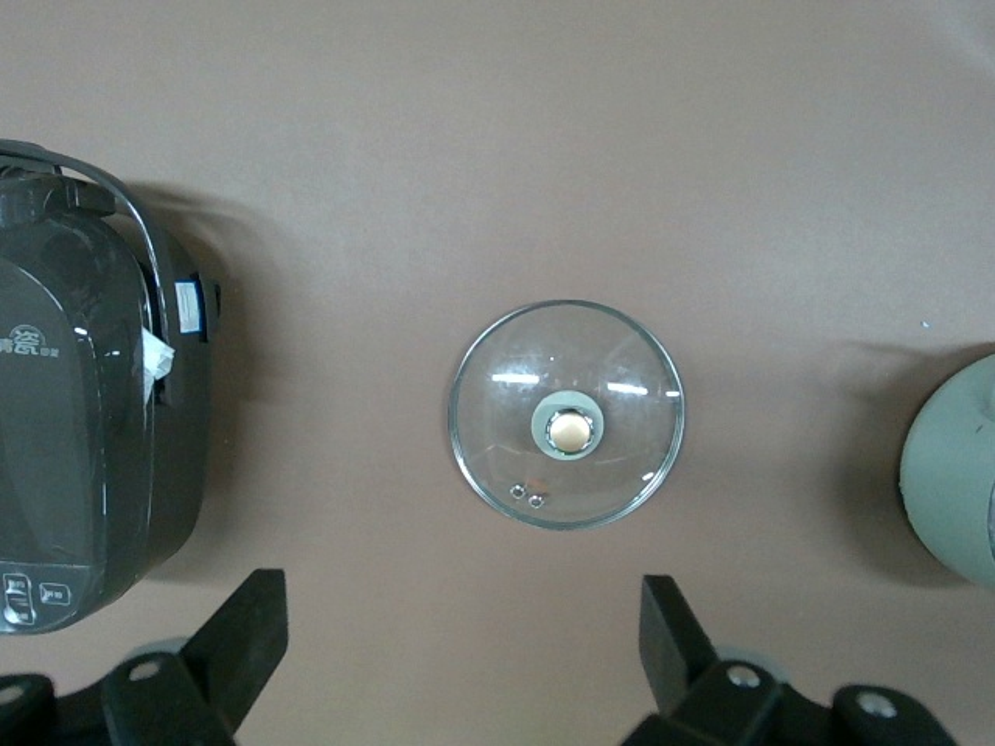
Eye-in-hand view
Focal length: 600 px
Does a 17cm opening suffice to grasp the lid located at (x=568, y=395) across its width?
Nope.
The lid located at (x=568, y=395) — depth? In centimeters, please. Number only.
58.8
